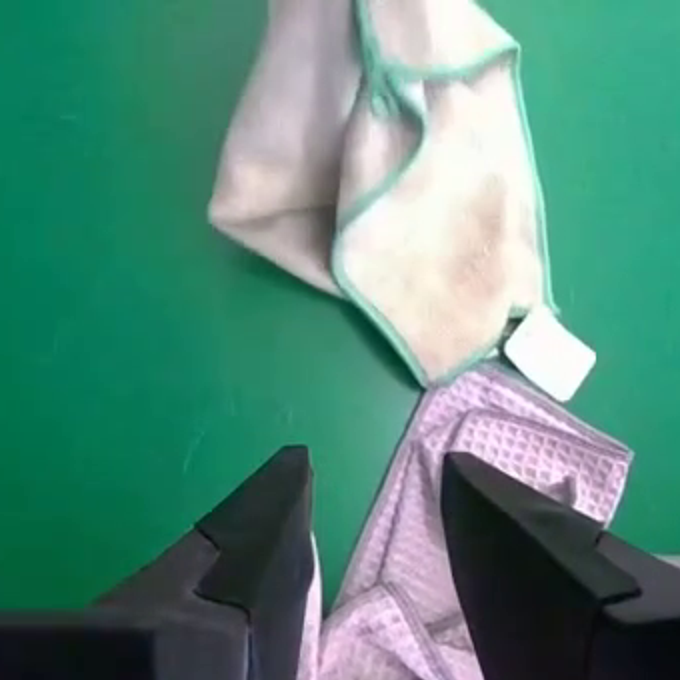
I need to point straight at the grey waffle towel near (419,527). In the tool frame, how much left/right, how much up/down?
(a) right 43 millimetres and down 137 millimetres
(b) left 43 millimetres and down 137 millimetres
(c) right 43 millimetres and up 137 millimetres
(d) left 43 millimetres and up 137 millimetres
a
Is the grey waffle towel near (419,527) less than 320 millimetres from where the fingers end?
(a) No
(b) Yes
b
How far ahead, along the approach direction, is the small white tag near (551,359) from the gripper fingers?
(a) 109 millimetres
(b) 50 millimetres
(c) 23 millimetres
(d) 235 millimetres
d
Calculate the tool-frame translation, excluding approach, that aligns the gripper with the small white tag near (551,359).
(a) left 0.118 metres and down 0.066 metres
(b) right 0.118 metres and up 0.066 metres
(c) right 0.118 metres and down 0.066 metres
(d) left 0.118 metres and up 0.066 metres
c
